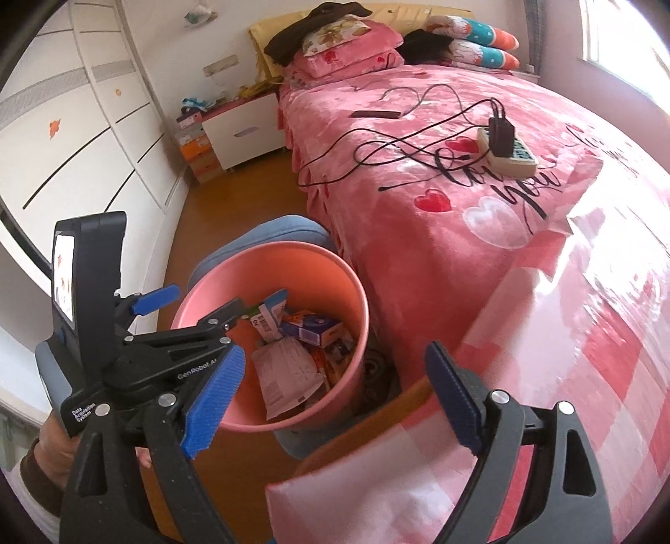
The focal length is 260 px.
Check the photo: how much farther is point (324, 374) than the pink checked tabletop at (545, 377)? (in mm)
219 millimeters

What is the distance between the camera and the bin at (335, 268)? (in mm)
269 millimeters

Quick check: how far is the bin at (335, 268) from the pink checked tabletop at (545, 377)? (in mm)
216 millimeters

Can you tell how far point (397, 212) is from the camera? (in mm)
334 millimeters

I need to know: is point (242, 266) over 200 millimeters from the camera?
Yes

what is the distance from camera to point (247, 306) minus the distance to point (197, 309)
(in mm)
64 millimeters

Find the distance between point (159, 336) and the camera. (in mm)
128 millimeters

What's the camera's distance to point (231, 288)? (in mm)
309 millimeters

